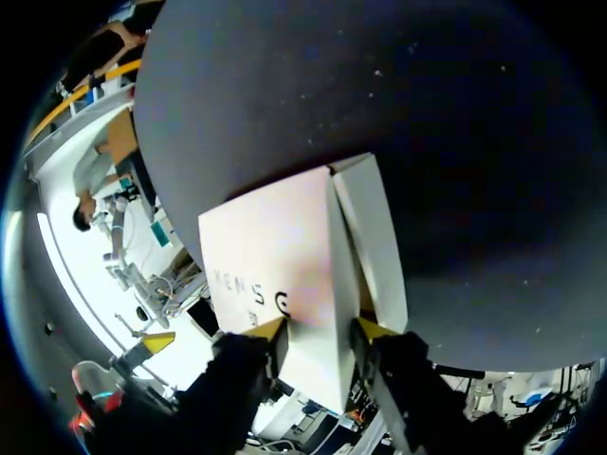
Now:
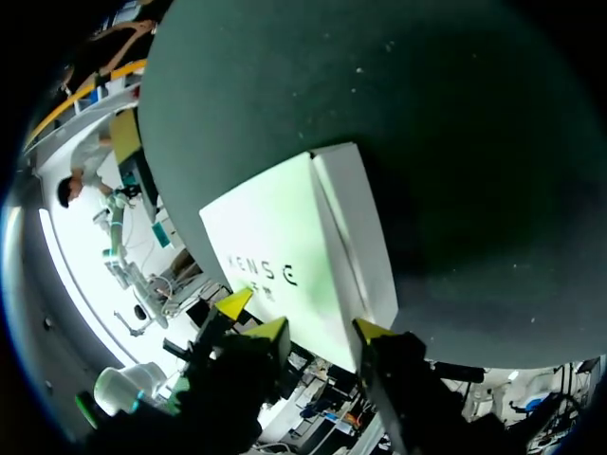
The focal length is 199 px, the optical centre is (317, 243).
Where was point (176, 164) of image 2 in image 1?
[174, 166]
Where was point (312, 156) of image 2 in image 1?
[332, 173]
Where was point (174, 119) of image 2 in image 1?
[170, 121]
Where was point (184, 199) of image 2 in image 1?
[182, 204]
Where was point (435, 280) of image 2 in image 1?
[446, 288]
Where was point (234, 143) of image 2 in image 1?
[236, 146]
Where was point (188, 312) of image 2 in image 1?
[189, 311]
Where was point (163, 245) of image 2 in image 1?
[162, 244]
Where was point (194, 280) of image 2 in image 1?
[194, 279]
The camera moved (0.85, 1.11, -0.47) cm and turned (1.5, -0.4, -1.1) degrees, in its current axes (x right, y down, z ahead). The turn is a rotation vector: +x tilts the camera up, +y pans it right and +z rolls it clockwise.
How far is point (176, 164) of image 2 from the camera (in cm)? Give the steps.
In image 1: (174, 166)
Lens distortion: too large to triangulate
Depth ≈ 29.1 cm
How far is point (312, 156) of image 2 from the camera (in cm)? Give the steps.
In image 1: (332, 173)
Lens distortion: small
With the camera's turn undone = (332, 173) rotated by (-1.5, 0.4, 1.1) degrees = (335, 179)
Parallax in x = 335 − 312 = 23 px
Pixels from centre = 335 − 317 = 18 px
Depth = (focal length × move right − pixels from centre × move ahead) ÷ parallax = (199 × 0.85 − 18 × (-0.47)) ÷ 23 = (169.15 − (-8.46)) ÷ 23 = 177.61 ÷ 23 = 7.7 cm
